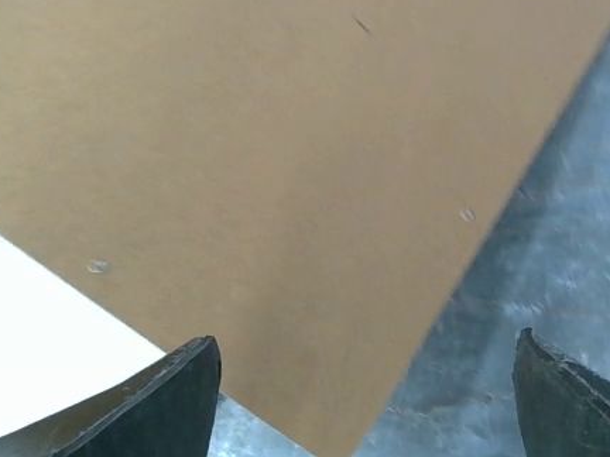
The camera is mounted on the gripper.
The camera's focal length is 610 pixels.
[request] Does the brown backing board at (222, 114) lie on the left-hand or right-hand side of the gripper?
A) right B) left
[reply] B
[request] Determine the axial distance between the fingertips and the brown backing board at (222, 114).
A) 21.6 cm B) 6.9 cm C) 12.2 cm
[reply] C
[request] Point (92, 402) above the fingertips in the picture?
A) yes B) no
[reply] B
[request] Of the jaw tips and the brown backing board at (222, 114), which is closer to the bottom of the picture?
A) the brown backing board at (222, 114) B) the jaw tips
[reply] B
